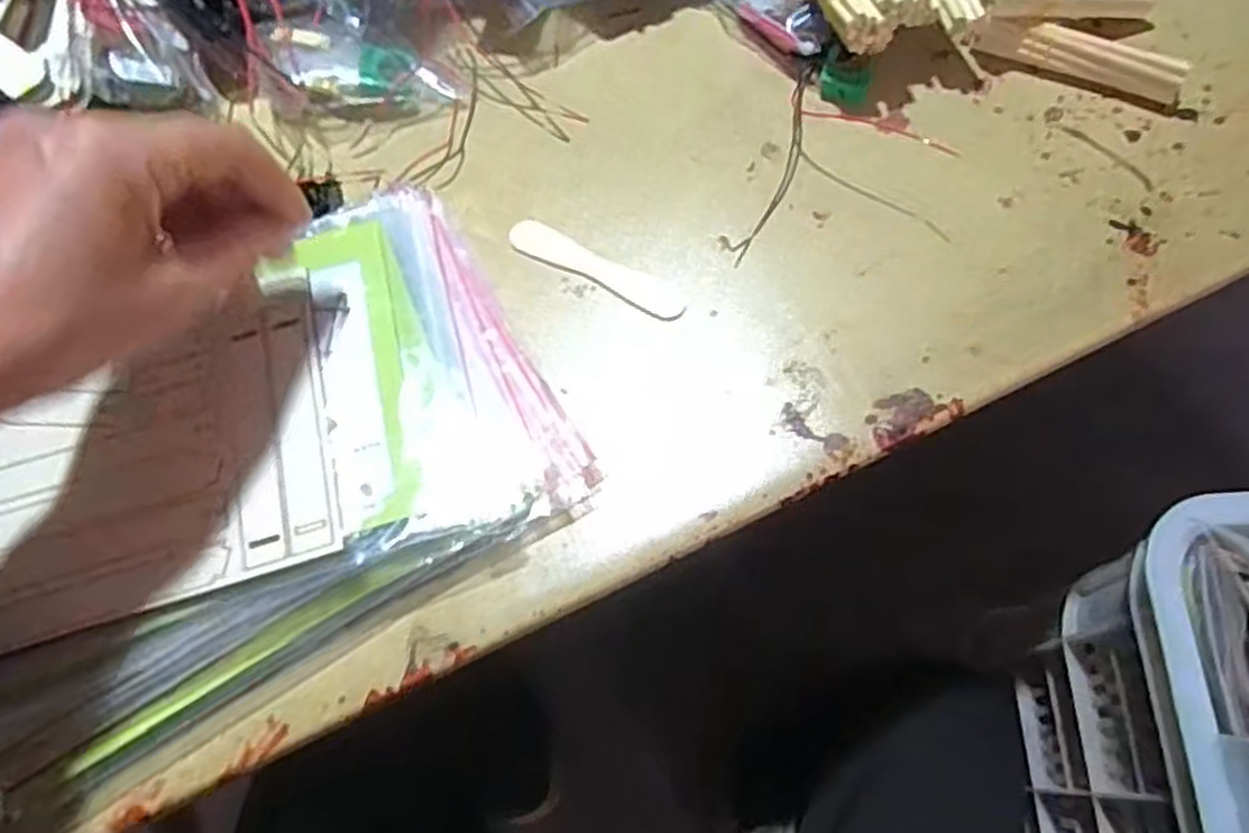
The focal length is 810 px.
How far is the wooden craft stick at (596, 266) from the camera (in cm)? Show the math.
Opposite edges: (511, 229), (684, 312)
Real size ≈ 9.0 cm
Size in the image = √((684 − 511)² + (312 − 229)²) = 192 px
Depth = focal length × real size / size in the image = 810 × 9.0 / 192 = 38.0 cm
